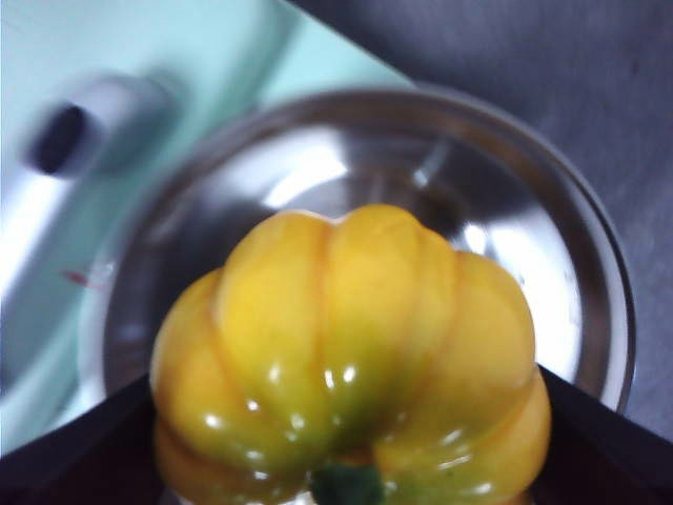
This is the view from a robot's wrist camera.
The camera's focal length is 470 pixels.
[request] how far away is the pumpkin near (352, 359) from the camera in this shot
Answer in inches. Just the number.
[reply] 2.8
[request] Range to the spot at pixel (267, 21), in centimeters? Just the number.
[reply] 19.0
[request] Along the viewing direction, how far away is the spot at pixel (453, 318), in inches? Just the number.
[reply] 3.1
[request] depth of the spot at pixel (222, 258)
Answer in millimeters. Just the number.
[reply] 167
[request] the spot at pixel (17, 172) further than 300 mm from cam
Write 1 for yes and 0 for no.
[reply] 0
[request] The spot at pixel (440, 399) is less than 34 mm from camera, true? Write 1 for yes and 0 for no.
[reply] 0
